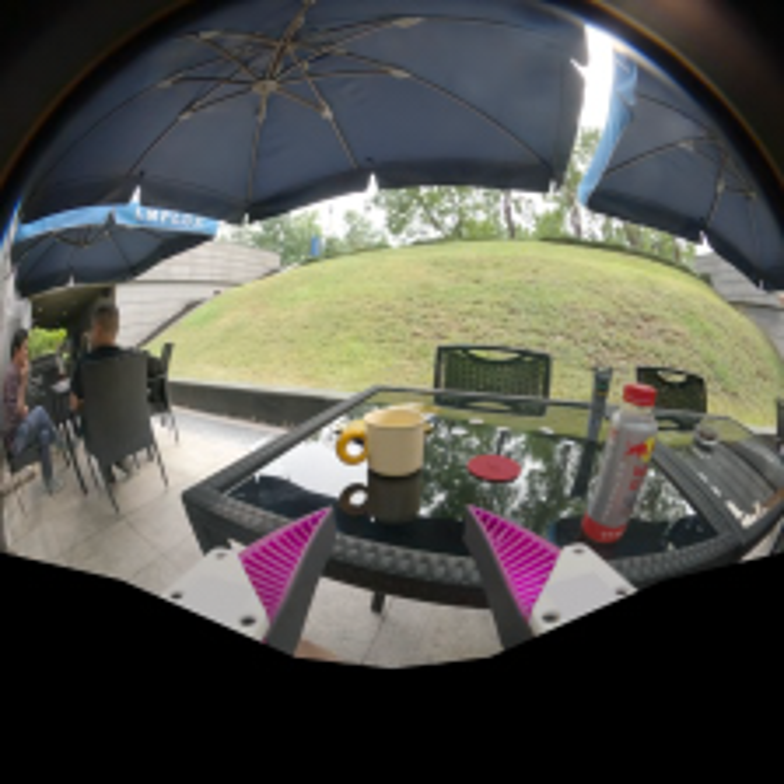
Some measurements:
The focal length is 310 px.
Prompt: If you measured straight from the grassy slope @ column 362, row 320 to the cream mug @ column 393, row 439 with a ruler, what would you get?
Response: About 3.66m

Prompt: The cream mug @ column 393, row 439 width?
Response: About 0.12m

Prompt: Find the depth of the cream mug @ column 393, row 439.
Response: About 0.42m

